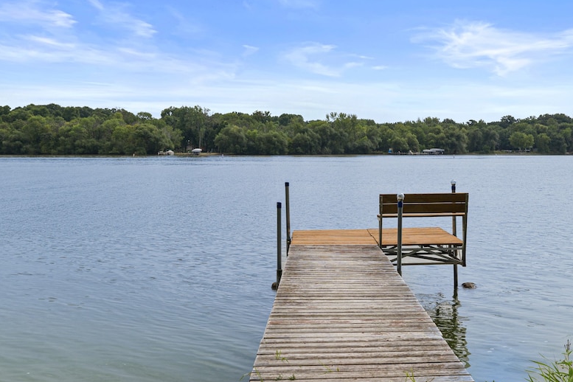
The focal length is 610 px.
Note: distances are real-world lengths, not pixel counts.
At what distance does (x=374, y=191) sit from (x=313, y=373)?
43.0 meters

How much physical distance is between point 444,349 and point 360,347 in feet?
2.55

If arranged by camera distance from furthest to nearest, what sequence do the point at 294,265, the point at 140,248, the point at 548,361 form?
1. the point at 140,248
2. the point at 294,265
3. the point at 548,361

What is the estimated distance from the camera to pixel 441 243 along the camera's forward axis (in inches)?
465

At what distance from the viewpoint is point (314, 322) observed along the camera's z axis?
22.1ft

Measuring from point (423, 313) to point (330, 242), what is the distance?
5.62 m

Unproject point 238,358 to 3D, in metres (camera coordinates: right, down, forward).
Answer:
(-0.68, 2.43, 9.01)

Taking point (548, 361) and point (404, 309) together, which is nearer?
point (404, 309)

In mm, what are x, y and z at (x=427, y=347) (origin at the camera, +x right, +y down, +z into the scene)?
(1324, 1475, 5692)

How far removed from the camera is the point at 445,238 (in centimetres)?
1224

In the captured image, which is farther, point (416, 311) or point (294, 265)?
point (294, 265)

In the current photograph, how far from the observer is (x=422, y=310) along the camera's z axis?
7.18m

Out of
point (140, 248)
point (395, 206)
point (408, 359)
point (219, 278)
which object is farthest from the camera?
point (140, 248)

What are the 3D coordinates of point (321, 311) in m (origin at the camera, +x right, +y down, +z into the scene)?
(0.41, 1.42, 7.23)

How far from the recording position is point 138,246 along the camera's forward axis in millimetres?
20380

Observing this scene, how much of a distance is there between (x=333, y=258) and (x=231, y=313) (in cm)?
226

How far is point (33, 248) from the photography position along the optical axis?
19892 millimetres

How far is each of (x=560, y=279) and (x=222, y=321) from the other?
26.9 ft

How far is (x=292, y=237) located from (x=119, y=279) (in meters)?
4.60

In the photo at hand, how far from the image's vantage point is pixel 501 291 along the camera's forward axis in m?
13.2

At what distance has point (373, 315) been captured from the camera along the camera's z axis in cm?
696

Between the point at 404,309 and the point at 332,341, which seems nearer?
the point at 332,341

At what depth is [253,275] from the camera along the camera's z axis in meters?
15.4
